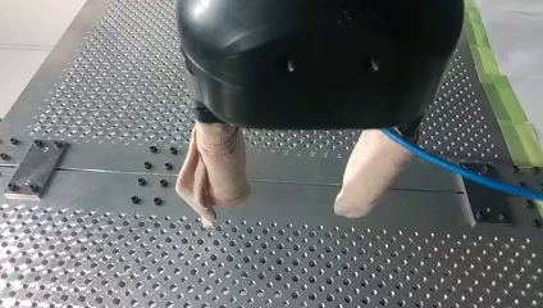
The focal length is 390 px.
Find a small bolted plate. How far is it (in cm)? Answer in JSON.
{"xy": [27, 185], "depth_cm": 53.2}
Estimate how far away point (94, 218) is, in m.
0.506
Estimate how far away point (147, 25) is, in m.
0.787
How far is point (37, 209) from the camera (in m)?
0.514
